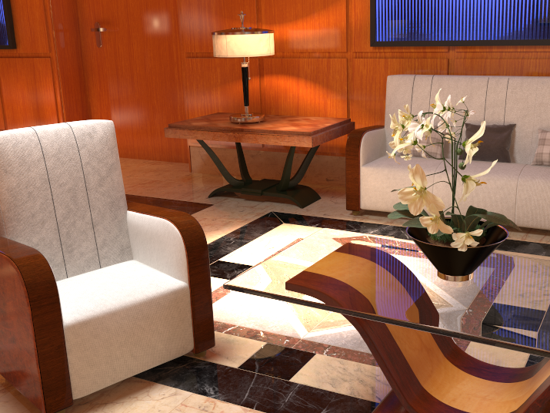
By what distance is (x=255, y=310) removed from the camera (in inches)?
130

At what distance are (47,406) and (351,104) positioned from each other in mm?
3610

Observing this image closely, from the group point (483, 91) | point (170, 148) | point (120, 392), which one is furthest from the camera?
point (170, 148)

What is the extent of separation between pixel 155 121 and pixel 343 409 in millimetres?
4902

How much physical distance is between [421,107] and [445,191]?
725 mm

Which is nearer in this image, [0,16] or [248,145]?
[248,145]

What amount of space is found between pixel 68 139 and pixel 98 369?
3.03 ft

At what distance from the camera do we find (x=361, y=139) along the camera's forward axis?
182 inches

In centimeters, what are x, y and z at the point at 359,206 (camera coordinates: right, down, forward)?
(59, 0, 472)

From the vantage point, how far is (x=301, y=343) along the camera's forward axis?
295 centimetres

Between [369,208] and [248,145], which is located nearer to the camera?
[369,208]

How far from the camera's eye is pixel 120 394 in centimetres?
261

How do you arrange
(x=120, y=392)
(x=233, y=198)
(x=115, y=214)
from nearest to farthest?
(x=120, y=392)
(x=115, y=214)
(x=233, y=198)

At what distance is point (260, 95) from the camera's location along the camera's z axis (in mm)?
5752

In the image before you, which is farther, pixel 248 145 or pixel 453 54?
pixel 248 145

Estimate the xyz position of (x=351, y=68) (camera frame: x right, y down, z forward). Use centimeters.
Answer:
(60, -107, 530)

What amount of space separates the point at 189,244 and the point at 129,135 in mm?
4593

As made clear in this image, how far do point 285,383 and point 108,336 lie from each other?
0.69m

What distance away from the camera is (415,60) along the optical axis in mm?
5003

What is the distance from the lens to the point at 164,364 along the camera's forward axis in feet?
9.25

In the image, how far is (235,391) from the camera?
259cm

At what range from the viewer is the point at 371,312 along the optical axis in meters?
2.05

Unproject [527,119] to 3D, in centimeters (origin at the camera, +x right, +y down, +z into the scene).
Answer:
(166, -57, 441)
